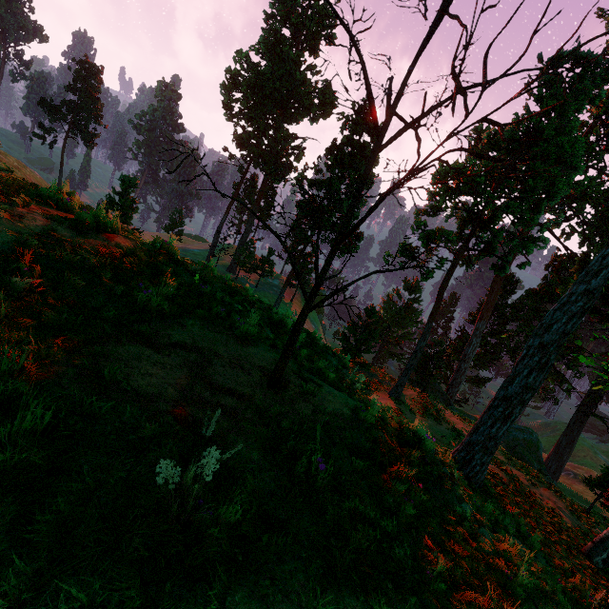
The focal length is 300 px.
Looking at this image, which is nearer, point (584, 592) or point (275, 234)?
point (275, 234)

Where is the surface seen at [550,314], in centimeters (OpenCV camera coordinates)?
(831, 34, 1029)

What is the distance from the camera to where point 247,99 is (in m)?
38.5

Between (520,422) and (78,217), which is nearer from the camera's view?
(78,217)

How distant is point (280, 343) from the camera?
654 cm

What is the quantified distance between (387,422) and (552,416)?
98529mm

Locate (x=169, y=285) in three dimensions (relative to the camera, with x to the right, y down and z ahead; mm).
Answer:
(-2043, -282, 4621)

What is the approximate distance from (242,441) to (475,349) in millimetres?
42272

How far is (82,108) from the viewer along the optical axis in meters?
51.8

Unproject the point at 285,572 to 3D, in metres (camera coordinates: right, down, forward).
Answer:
(-0.14, 2.03, 2.31)

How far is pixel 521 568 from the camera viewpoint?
443 cm

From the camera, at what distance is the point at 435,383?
1420 inches

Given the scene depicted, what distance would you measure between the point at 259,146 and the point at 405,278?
28092 millimetres

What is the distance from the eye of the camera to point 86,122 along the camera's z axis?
52.6 meters

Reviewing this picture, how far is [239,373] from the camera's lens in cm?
450

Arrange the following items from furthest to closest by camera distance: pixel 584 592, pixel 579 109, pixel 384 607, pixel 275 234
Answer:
pixel 579 109 → pixel 584 592 → pixel 275 234 → pixel 384 607

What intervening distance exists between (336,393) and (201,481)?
3.50m

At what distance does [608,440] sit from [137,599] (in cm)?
10027

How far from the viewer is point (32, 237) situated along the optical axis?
436 centimetres

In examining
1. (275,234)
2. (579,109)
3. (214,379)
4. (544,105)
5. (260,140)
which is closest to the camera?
(275,234)

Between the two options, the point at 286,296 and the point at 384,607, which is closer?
the point at 384,607

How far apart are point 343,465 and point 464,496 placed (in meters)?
3.67

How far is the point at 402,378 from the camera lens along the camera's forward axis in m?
21.6
